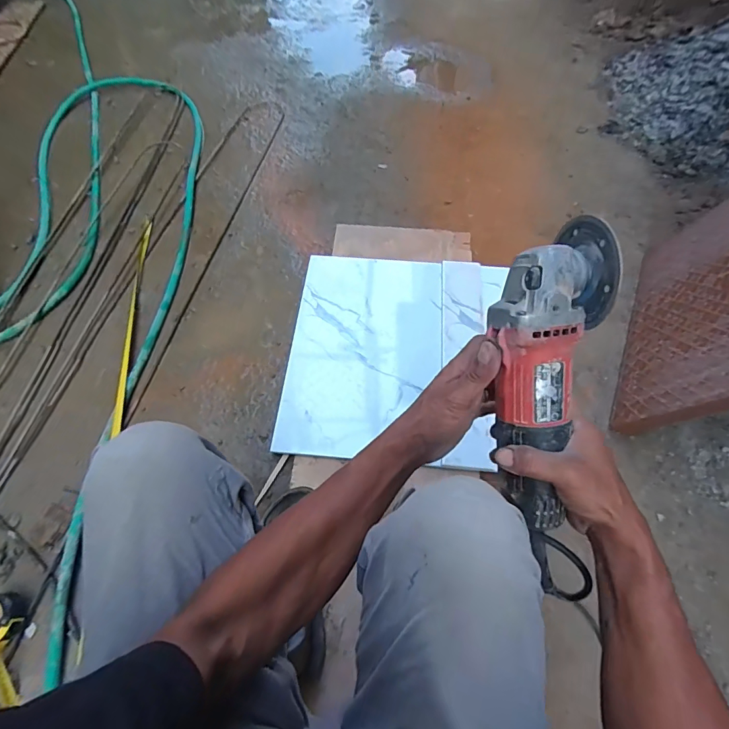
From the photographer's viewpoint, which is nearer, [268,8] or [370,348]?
[370,348]

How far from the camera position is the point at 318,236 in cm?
108.7

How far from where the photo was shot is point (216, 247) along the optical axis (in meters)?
1.073

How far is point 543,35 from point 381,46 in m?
0.607

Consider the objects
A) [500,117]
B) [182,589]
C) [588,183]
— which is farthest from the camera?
[500,117]

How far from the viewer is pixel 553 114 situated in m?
1.359

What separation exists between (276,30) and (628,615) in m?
2.112

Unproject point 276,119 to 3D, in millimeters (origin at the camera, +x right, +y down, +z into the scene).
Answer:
(-290, -806, 1370)

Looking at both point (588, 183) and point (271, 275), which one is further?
point (588, 183)

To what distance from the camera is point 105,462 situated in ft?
1.118

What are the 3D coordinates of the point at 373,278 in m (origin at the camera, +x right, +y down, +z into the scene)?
(0.021, -0.203, 0.988)

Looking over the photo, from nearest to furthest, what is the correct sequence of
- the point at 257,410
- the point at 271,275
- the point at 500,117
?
the point at 257,410 < the point at 271,275 < the point at 500,117

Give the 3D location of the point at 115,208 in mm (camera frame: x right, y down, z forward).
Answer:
(-687, -431, 1149)

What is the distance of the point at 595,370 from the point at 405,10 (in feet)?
5.762

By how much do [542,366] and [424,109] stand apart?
4.498 ft

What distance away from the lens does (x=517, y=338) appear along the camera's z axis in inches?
13.09

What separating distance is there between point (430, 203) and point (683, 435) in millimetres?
804

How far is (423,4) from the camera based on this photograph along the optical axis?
1.763m

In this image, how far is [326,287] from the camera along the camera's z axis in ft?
3.210

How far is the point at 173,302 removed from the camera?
99.0 centimetres

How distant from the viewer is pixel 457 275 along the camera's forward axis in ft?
3.219

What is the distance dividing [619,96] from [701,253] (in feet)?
2.890

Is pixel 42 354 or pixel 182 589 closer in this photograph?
pixel 182 589
